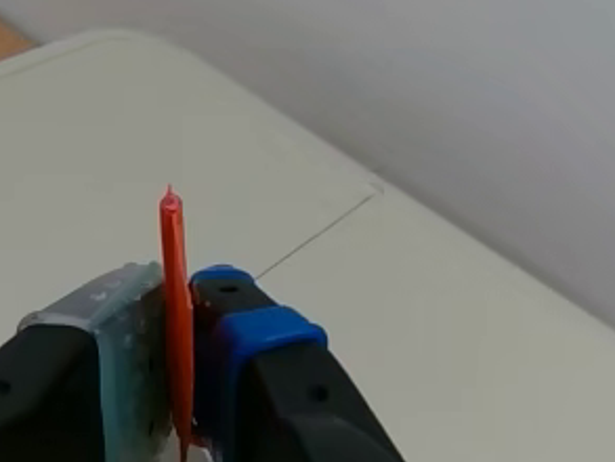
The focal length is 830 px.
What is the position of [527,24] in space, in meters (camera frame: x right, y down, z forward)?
(0.162, -0.152, 0.625)

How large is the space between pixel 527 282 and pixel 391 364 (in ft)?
0.433

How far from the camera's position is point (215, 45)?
0.826 meters

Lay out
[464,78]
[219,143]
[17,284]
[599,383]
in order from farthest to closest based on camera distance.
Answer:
[464,78]
[219,143]
[599,383]
[17,284]

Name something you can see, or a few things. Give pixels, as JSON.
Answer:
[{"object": "handle", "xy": [177, 286]}]

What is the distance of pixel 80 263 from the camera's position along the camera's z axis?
0.477 m

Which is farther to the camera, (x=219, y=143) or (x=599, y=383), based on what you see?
(x=219, y=143)

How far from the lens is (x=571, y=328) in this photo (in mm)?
529

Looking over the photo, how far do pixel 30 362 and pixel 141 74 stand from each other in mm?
559

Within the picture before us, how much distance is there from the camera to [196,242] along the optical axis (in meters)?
0.510

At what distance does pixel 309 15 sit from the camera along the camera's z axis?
0.741 m

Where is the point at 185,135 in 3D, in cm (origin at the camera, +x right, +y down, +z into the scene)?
(-8.7, -6.7, 58.6)

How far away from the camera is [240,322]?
4.18 inches

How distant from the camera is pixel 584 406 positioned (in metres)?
0.484

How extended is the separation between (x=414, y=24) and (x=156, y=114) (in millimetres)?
229

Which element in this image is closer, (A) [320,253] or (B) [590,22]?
(A) [320,253]

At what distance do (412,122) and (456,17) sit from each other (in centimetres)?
10.3

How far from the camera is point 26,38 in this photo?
1.006 metres
